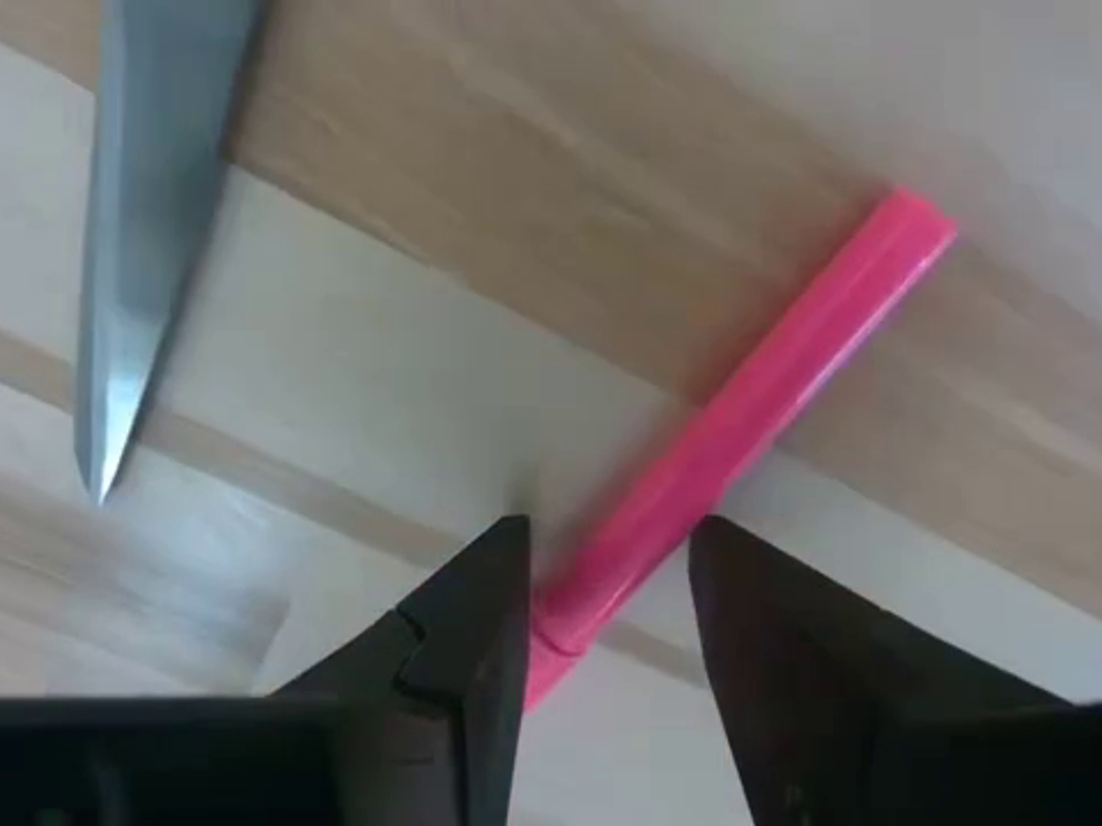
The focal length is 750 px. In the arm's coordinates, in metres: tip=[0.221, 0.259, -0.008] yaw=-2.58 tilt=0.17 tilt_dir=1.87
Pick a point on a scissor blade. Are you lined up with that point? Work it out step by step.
Scissor blade: at (175, 42)
Going straight down, the gripper lands at: (614, 544)
Error right in the image ≈ -0.051 m
Error up in the image ≈ 0.066 m
Image right, in the arm's axes = (cos(yaw), sin(yaw)) = (cos(-2.58), sin(-2.58)) = (-0.846, -0.533)
Image up, in the arm's axes = (-sin(yaw), cos(yaw)) = (0.533, -0.846)
Move = error right × image right + error up × image up = -0.051 × (-0.846, -0.533) + 0.066 × (0.533, -0.846) = (0.078, -0.029) m
Target = tip + move = (0.221, 0.259) + (0.078, -0.029) = (0.299, 0.230) m
Length of the move = √(0.078² + (-0.029)²) = 0.083 m
Lined up (within 0.02 m)? 0.083 ≥ 0.02, so no
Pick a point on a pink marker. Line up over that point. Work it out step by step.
Pink marker: at (903, 237)
Going straight down, the gripper lands at: (614, 544)
Error right in the image ≈ 0.032 m
Error up in the image ≈ 0.046 m
Image right, in the arm's axes = (cos(yaw), sin(yaw)) = (cos(-2.58), sin(-2.58)) = (-0.846, -0.533)
Image up, in the arm's axes = (-sin(yaw), cos(yaw)) = (0.533, -0.846)
Move = error right × image right + error up × image up = 0.032 × (-0.846, -0.533) + 0.046 × (0.533, -0.846) = (-0.003, -0.056) m
Target = tip + move = (0.221, 0.259) + (-0.003, -0.056) = (0.218, 0.203) m
Length of the move = √((-0.003)² + (-0.056)²) = 0.056 m
Lined up already (within 0.02 m)? 0.056 ≥ 0.02, so no
